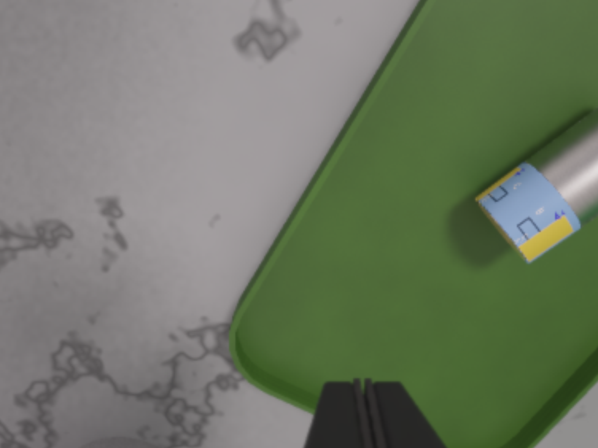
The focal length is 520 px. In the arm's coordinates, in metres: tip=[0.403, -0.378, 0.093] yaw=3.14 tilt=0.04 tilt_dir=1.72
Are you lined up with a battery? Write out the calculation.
Battery: at (576, 177)
Where the gripper would land: (322, 183)
Error right in the picture ≈ 0.090 m
Error up in the picture ≈ 0.011 m
Picture right, in the arm's axes = (cos(yaw), sin(yaw)) = (cos(3.14), sin(3.14)) = (-1.000, 0.002)
Picture up, in the arm's axes = (-sin(yaw), cos(yaw)) = (-0.002, -1.000)
Move = error right × picture right + error up × picture up = 0.090 × (-1.000, 0.002) + 0.011 × (-0.002, -1.000) = (-0.090, -0.011) m
New position = tip + move = (0.403, -0.378) + (-0.090, -0.011) = (0.313, -0.389) m
Distance to move = √((-0.090)² + (-0.011)²) = 0.091 m
Lined up (within 0.02 m)? 0.091 ≥ 0.02, so no
